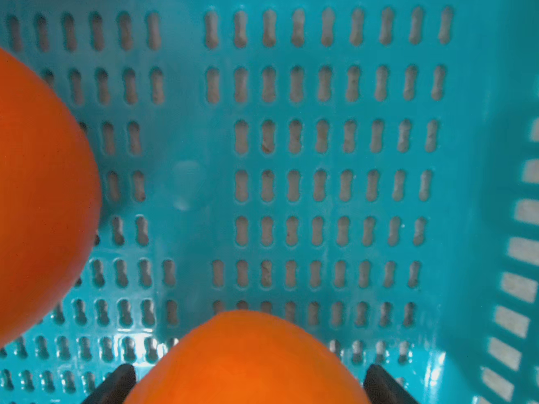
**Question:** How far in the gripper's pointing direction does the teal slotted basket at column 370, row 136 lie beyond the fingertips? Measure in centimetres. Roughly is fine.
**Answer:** About 4 centimetres.

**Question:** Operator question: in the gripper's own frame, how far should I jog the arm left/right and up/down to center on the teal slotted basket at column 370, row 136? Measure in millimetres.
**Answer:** The alignment correction needed for the teal slotted basket at column 370, row 136 in gripper coordinates is 43 millimetres to the right and 68 millimetres up.

